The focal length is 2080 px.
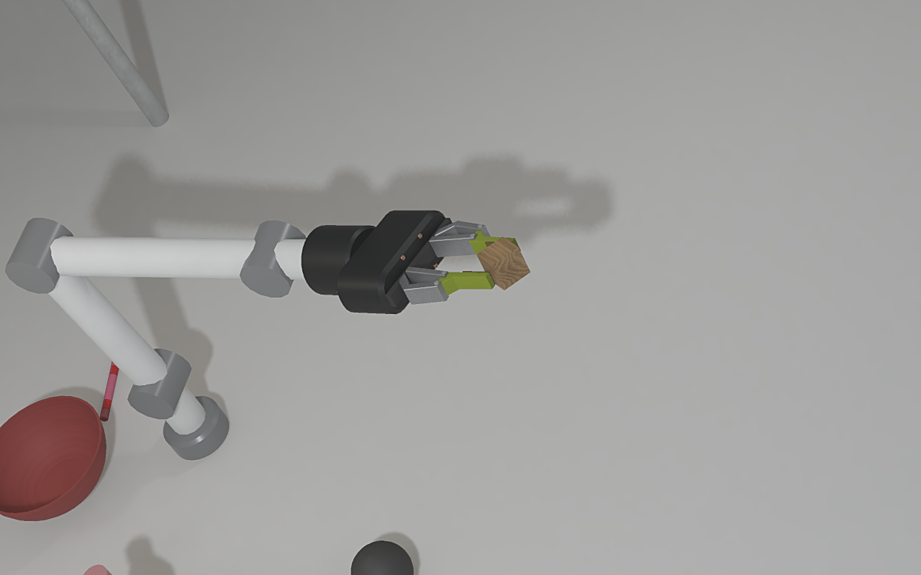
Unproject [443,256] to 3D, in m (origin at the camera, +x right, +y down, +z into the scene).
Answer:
(-0.017, -0.031, 2.075)

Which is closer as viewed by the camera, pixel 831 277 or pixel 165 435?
pixel 831 277

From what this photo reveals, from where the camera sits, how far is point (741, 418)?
217.9 centimetres

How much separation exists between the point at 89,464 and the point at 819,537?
86.5 cm

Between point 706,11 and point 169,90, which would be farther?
point 169,90

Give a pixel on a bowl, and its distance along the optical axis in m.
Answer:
(50, 458), 2.529 m

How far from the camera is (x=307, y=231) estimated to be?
261.7cm

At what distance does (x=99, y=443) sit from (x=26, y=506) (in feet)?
0.454

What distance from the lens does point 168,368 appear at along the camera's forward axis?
2.369 metres

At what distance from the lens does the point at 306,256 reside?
2.114m

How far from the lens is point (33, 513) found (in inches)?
94.61

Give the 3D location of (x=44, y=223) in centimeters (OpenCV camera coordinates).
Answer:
(-44.4, -6.8, 221.7)

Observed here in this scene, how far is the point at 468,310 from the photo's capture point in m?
2.426

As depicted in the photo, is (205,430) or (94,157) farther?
(94,157)

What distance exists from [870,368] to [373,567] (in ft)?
1.826

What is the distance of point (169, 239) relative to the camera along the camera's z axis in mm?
2198

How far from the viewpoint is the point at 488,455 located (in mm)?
2278

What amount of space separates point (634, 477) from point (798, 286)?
0.284 metres
